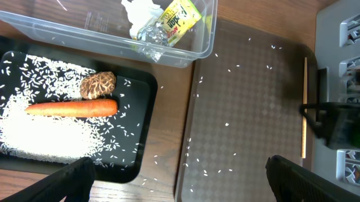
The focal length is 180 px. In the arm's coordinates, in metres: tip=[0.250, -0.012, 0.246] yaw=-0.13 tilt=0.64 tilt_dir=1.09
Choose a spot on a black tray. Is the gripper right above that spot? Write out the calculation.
Black tray: pixel (141, 140)
Spot straight below the gripper: (147, 137)
Error right in the image ≈ -0.010 m
Error up in the image ≈ -0.006 m
Image right, in the arm's axes = (cos(yaw), sin(yaw)) = (cos(-0.13), sin(-0.13)) = (0.992, -0.130)
Image up, in the arm's axes = (-sin(yaw), cos(yaw)) = (0.130, 0.992)
Move = error right · image right + error up · image up = -0.010 · (0.992, -0.130) + (-0.006) · (0.130, 0.992) = (-0.011, -0.005) m
New position = tip + move = (0.250, -0.012) + (-0.011, -0.005) = (0.239, -0.017) m
Distance to move = √((-0.011)² + (-0.005)²) = 0.012 m
Lined up (within 0.02 m)? 0.012 < 0.02, so yes
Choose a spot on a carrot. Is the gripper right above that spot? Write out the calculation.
Carrot: pixel (73, 108)
Spot straight below the gripper: (147, 137)
Error right in the image ≈ -0.121 m
Error up in the image ≈ 0.047 m
Image right, in the arm's axes = (cos(yaw), sin(yaw)) = (cos(-0.13), sin(-0.13)) = (0.992, -0.130)
Image up, in the arm's axes = (-sin(yaw), cos(yaw)) = (0.130, 0.992)
Move = error right · image right + error up · image up = -0.121 · (0.992, -0.130) + 0.047 · (0.130, 0.992) = (-0.114, 0.062) m
New position = tip + move = (0.250, -0.012) + (-0.114, 0.062) = (0.136, 0.050) m
Distance to move = √((-0.114)² + 0.062²) = 0.130 m
Lined up (within 0.02 m)? 0.130 ≥ 0.02, so no
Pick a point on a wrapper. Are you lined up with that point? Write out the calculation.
Wrapper: pixel (147, 28)
Spot straight below the gripper: (147, 137)
Error right in the image ≈ -0.009 m
Error up in the image ≈ 0.188 m
Image right, in the arm's axes = (cos(yaw), sin(yaw)) = (cos(-0.13), sin(-0.13)) = (0.992, -0.130)
Image up, in the arm's axes = (-sin(yaw), cos(yaw)) = (0.130, 0.992)
Move = error right · image right + error up · image up = -0.009 · (0.992, -0.130) + 0.188 · (0.130, 0.992) = (0.016, 0.188) m
New position = tip + move = (0.250, -0.012) + (0.016, 0.188) = (0.266, 0.176) m
Distance to move = √(0.016² + 0.188²) = 0.189 m
Lined up (within 0.02 m)? 0.189 ≥ 0.02, so no
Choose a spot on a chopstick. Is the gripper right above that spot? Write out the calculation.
Chopstick: pixel (305, 95)
Spot straight below the gripper: (147, 137)
Error right in the image ≈ 0.358 m
Error up in the image ≈ 0.094 m
Image right, in the arm's axes = (cos(yaw), sin(yaw)) = (cos(-0.13), sin(-0.13)) = (0.992, -0.130)
Image up, in the arm's axes = (-sin(yaw), cos(yaw)) = (0.130, 0.992)
Move = error right · image right + error up · image up = 0.358 · (0.992, -0.130) + 0.094 · (0.130, 0.992) = (0.367, 0.047) m
New position = tip + move = (0.250, -0.012) + (0.367, 0.047) = (0.617, 0.035) m
Distance to move = √(0.367² + 0.047²) = 0.370 m
Lined up (within 0.02 m)? 0.370 ≥ 0.02, so no
